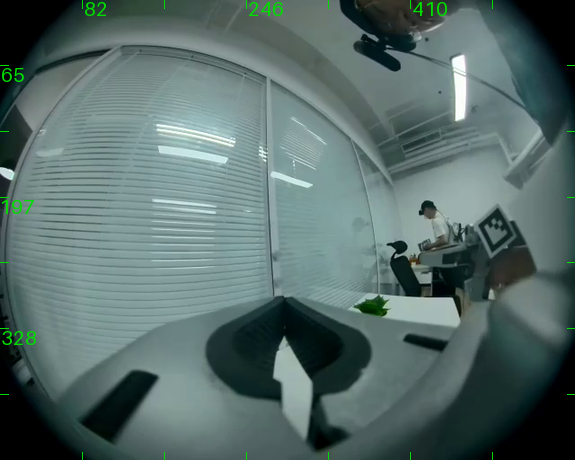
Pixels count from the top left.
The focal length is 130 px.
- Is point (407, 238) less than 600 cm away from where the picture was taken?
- Yes.
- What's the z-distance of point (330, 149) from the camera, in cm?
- Approx. 90.4 cm.
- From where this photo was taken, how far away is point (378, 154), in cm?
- Approx. 211.3 cm.
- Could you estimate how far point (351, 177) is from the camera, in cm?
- Approx. 102.8 cm.
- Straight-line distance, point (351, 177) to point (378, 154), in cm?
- Approx. 192.5 cm.
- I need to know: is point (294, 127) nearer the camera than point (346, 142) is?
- Yes.
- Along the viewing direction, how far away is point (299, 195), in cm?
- Approx. 61.9 cm.
